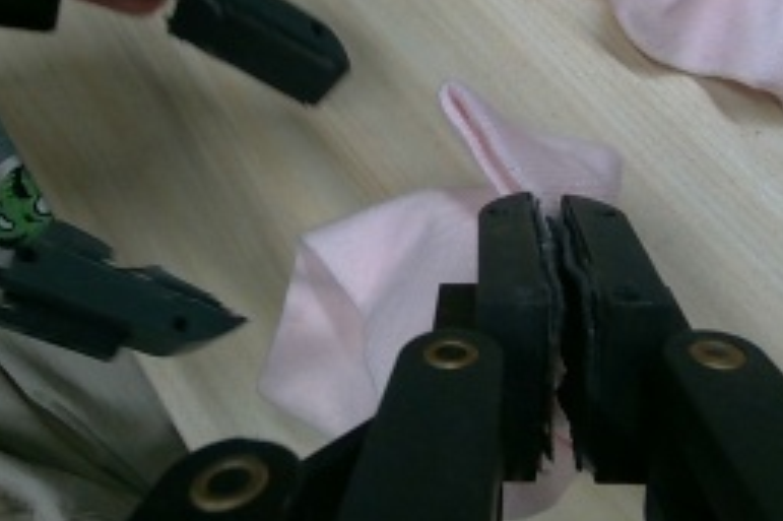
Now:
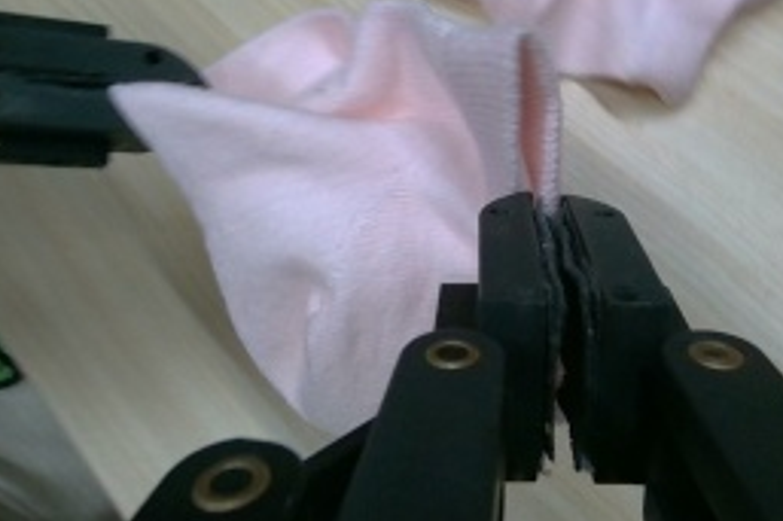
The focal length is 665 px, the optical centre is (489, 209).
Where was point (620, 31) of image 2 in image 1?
[750, 32]
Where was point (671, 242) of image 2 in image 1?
[779, 260]
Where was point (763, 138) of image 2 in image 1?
out of view
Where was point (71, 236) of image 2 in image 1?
[162, 180]
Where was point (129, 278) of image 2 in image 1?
[217, 230]
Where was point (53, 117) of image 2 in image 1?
moved
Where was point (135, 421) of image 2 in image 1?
[216, 375]
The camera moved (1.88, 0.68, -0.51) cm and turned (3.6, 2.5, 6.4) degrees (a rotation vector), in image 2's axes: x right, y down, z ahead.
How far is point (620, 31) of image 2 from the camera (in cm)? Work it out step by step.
In image 1: (750, 32)
Lens distortion: small
With the camera's turn undone = (750, 32) rotated by (-3.6, -2.5, -6.4) degrees = (695, 53)
Parallax in x = 695 - 620 = 75 px
Pixels from centre = 695 - 489 = 206 px
Depth = (focal length * move right - pixels from centre * move ahead) / parallax = (665 * 1.88 - 206 * (-0.51)) / 75 = (1250.2 - (-105.06)) / 75 = 1355.26 / 75 = 18.1 cm
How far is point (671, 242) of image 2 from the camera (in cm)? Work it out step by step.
In image 1: (779, 260)
Lens distortion: small
With the camera's turn undone = (779, 260) rotated by (-3.6, -2.5, -6.4) degrees = (753, 270)
Parallax in x = 753 - 671 = 82 px
Pixels from centre = 753 - 489 = 264 px
Depth = (focal length * move right - pixels from centre * move ahead) / parallax = (665 * 1.88 - 264 * (-0.51)) / 82 = (1250.2 - (-134.64)) / 82 = 1384.84 / 82 = 16.9 cm
